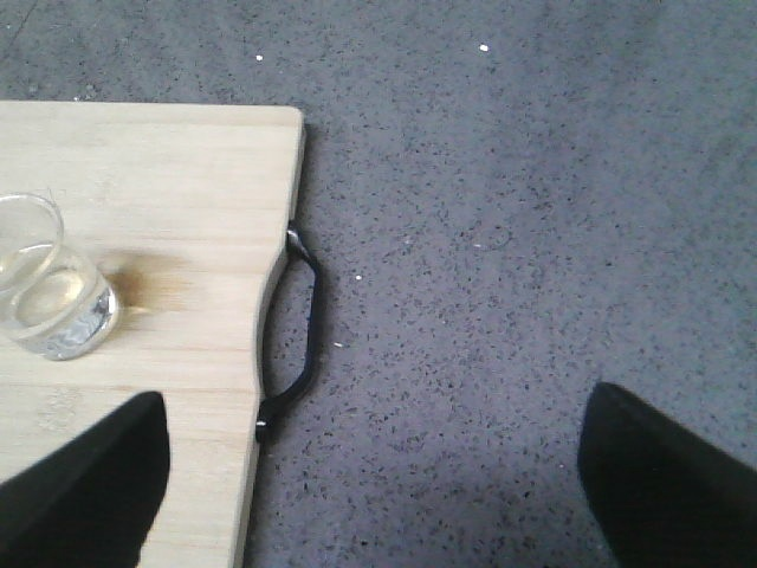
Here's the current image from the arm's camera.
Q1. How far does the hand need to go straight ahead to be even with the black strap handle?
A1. about 119 mm

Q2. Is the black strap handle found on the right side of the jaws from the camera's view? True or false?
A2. false

